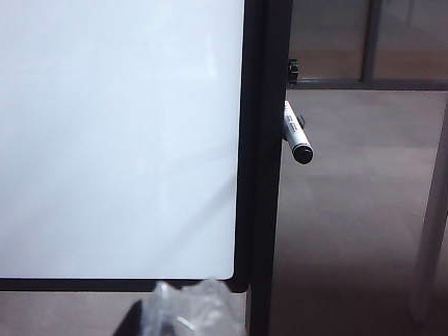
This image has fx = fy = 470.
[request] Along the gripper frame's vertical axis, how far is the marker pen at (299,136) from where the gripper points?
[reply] Down 13.2 cm
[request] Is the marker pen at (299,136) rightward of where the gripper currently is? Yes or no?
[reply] Yes
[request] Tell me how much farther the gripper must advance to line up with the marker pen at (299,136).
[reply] Approximately 26.8 cm
